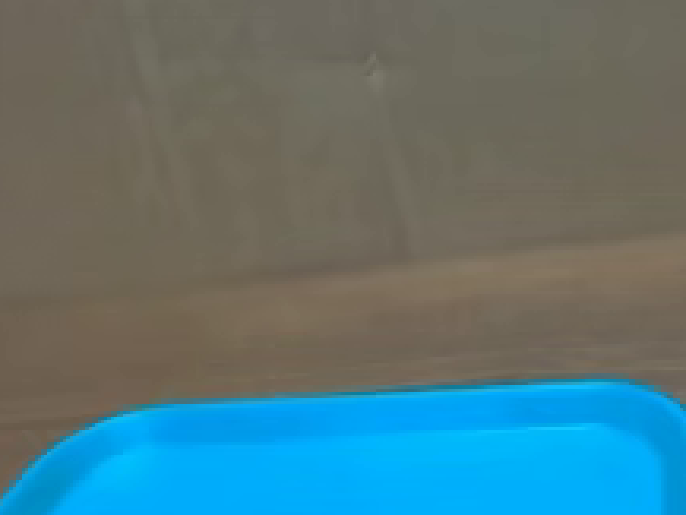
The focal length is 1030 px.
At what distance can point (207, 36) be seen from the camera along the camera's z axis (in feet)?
2.082

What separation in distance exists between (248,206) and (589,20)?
246 mm

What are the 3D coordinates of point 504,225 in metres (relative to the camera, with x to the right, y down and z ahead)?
(0.101, -0.019, 0.628)

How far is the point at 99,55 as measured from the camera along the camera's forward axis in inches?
25.96

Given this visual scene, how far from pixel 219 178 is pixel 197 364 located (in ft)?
0.458

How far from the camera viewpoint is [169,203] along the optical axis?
688 millimetres

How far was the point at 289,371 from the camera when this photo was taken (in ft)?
1.819

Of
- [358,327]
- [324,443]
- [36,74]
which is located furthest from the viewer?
[36,74]

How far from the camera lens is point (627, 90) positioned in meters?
0.574

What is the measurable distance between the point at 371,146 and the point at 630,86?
160 millimetres

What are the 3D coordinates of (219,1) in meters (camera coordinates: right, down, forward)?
(-0.070, -0.151, 0.624)

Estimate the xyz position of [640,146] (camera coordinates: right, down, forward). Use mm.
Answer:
(174, -65, 584)

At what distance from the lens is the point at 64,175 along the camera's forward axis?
0.702m

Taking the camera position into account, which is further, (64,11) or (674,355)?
(64,11)

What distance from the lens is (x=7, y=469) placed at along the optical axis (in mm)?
529

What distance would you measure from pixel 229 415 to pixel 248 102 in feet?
0.740

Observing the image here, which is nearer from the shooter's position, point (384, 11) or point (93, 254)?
point (384, 11)

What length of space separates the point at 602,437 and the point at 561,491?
0.117 ft

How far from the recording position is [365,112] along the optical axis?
0.625 metres

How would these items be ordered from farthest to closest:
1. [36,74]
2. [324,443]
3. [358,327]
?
[36,74] → [358,327] → [324,443]

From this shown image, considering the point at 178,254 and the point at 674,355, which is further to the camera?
the point at 178,254

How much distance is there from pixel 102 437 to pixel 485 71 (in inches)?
11.45

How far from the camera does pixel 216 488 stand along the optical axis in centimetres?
46.0
